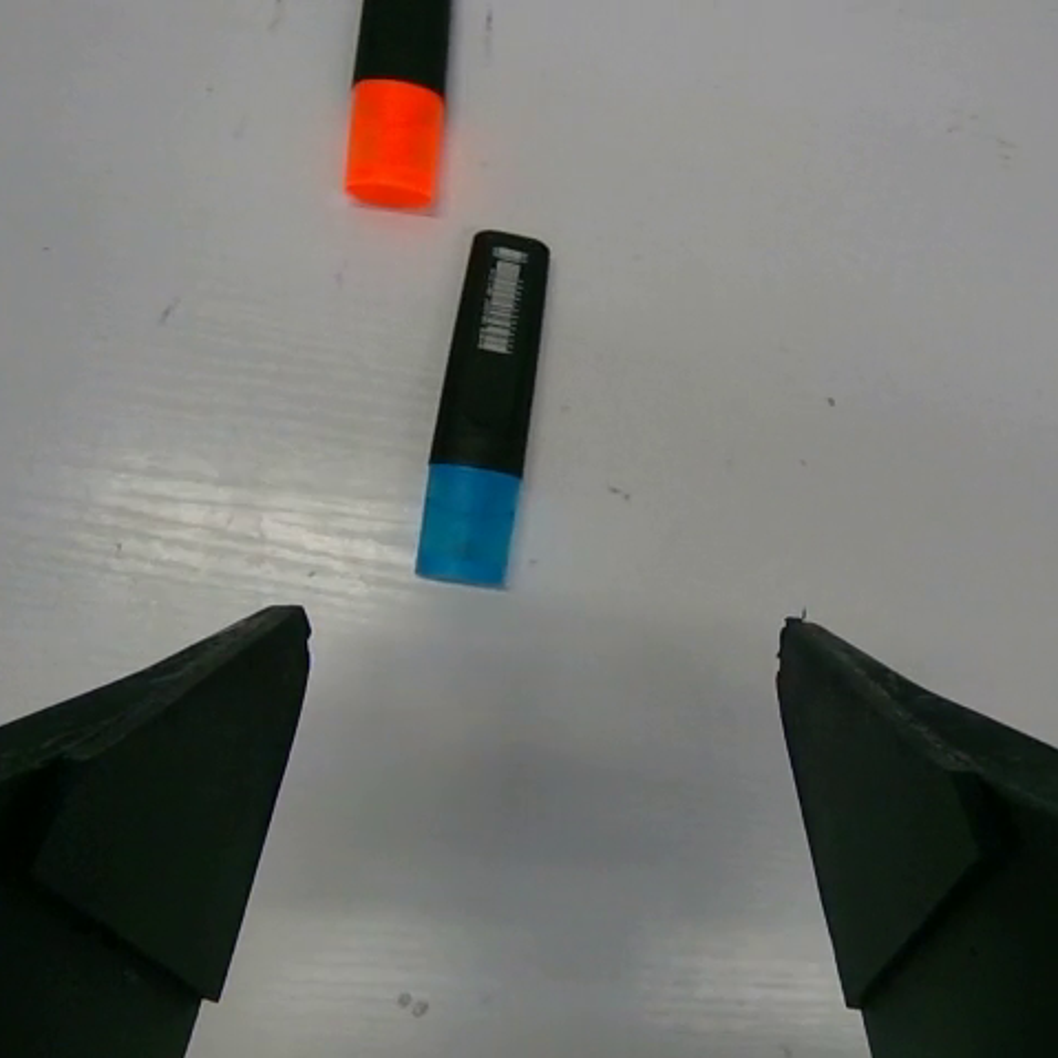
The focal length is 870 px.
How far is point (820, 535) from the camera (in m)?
0.277
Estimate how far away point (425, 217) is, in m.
0.265
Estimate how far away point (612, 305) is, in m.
0.272
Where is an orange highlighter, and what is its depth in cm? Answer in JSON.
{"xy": [403, 45], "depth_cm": 25.4}
